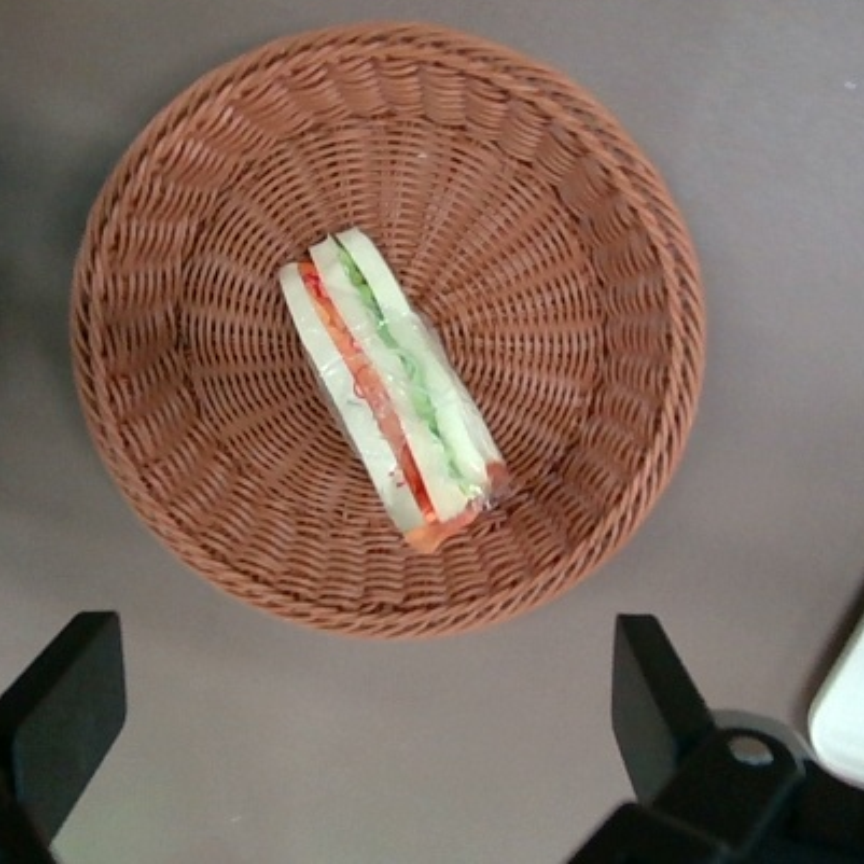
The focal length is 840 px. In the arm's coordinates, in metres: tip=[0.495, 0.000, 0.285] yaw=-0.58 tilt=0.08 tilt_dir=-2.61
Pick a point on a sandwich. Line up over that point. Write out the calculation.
Sandwich: at (388, 382)
Spot straight below the gripper: (420, 374)
Gap right in the image ≈ -0.014 m
Gap up in the image ≈ -0.003 m
Image right, in the arm's axes = (cos(yaw), sin(yaw)) = (cos(-0.58), sin(-0.58)) = (0.836, -0.548)
Image up, in the arm's axes = (-sin(yaw), cos(yaw)) = (0.548, 0.836)
Move = gap right × image right + gap up × image up = -0.014 × (0.836, -0.548) + (-0.003) × (0.548, 0.836) = (-0.013, 0.005) m
Target = tip + move = (0.495, 0.000) + (-0.013, 0.005) = (0.482, 0.005) m
Length of the move = √((-0.013)² + 0.005²) = 0.014 m
Lined up before moving (within 0.02 m)? 0.014 < 0.02, so yes
